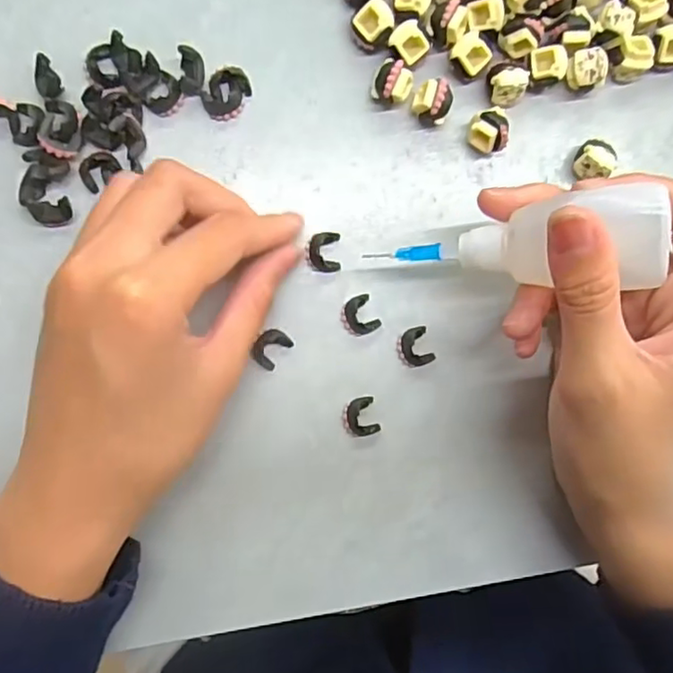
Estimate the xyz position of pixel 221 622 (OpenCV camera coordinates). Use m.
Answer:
(-0.048, 0.119, 0.262)

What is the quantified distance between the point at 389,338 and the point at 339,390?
0.099ft

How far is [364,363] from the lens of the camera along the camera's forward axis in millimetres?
263

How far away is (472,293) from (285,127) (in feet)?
0.338

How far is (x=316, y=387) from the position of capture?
26.1 cm

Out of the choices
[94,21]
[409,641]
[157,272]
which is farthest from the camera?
[409,641]

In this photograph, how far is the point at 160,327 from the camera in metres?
0.191

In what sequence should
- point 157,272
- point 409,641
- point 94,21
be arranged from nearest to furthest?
point 157,272 → point 94,21 → point 409,641

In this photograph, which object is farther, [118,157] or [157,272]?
[118,157]

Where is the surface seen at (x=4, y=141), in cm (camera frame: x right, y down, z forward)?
(-13.1, -7.7, 24.8)

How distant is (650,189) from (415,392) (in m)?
0.116

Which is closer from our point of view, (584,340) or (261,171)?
(584,340)

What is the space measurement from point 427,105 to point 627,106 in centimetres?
9.0

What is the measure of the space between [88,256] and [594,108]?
213mm

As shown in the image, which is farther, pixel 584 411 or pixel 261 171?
pixel 261 171

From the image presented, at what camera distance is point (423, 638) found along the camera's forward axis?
0.291 meters

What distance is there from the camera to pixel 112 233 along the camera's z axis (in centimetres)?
20.1

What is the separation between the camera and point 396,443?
0.264m

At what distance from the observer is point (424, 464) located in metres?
0.265

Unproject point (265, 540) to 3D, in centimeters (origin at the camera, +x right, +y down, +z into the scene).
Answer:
(-3.0, 8.6, 26.4)

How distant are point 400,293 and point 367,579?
122mm

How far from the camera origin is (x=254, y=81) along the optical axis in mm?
254

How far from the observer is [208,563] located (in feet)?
0.857
